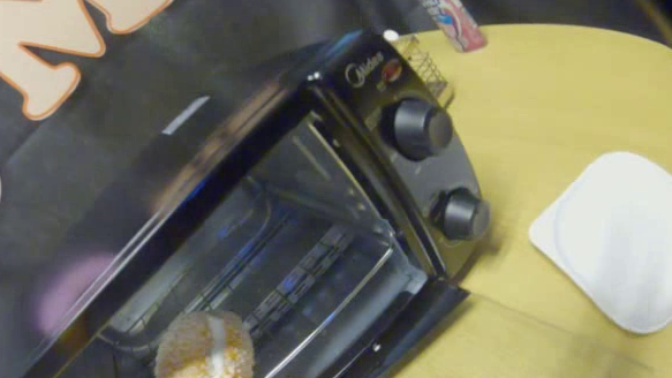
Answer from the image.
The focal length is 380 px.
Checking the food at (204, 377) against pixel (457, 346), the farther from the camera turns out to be pixel (457, 346).
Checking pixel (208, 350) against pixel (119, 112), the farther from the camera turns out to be pixel (119, 112).
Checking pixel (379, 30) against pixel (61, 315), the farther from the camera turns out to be pixel (379, 30).
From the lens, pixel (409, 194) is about 20 cm away.
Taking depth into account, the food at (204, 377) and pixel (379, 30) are 83 cm apart.
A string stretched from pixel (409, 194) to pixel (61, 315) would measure 18 cm.
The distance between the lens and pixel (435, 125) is 18 cm.
